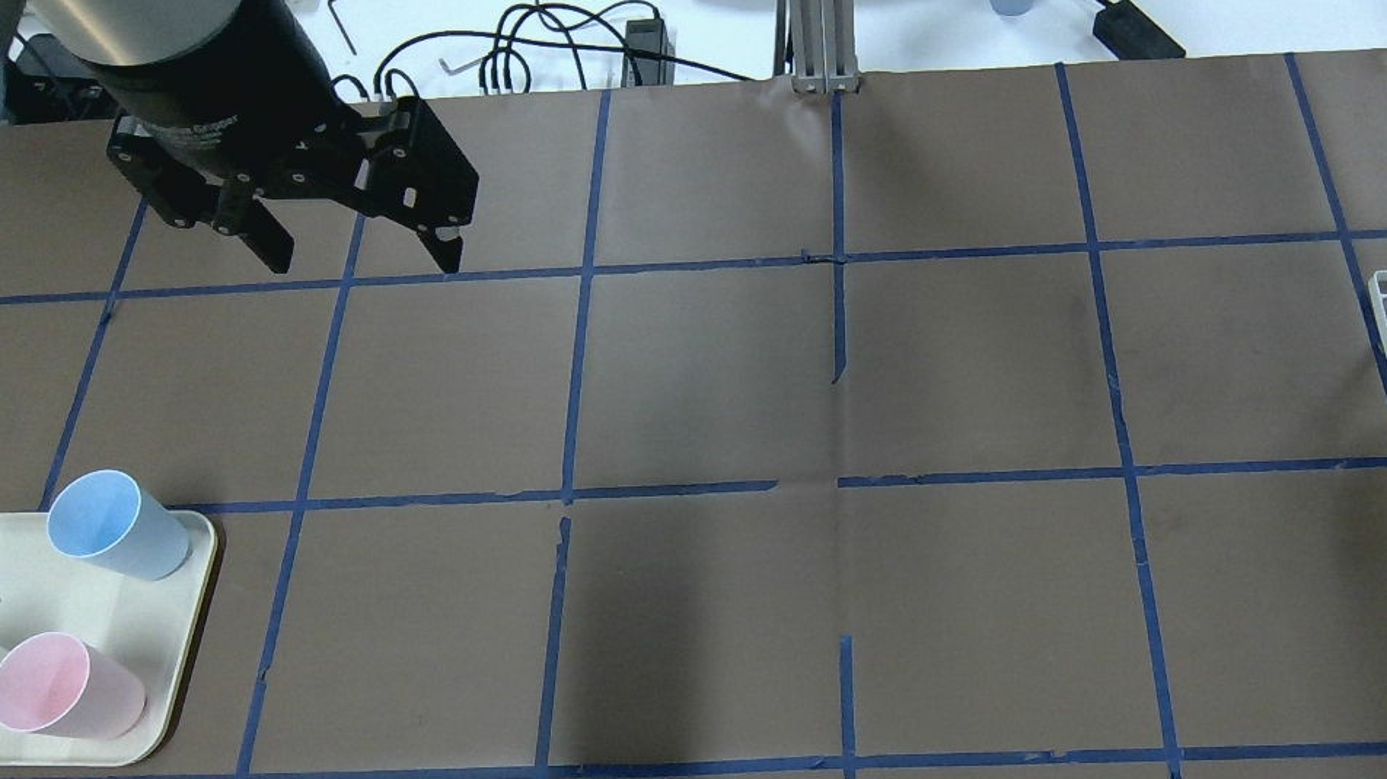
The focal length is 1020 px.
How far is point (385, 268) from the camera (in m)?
1.005
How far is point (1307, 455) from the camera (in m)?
0.870
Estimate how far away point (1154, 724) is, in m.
0.784
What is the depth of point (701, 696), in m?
0.813
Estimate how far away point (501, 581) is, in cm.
86.7
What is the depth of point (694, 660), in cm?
82.9
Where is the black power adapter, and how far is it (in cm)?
(1119, 25), 117.2 cm
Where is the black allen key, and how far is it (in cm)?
(331, 0), 129.1 cm
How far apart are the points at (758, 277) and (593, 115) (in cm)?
28.3
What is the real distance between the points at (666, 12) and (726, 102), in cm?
24.4
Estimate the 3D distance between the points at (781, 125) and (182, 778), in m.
0.802
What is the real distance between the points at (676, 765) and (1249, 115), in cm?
84.0
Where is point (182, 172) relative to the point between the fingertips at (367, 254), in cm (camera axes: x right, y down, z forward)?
-6.6, -2.7, -4.9
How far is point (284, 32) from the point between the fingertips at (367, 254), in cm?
15.3
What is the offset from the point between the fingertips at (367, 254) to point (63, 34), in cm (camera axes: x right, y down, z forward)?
-2.3, -3.1, -18.5
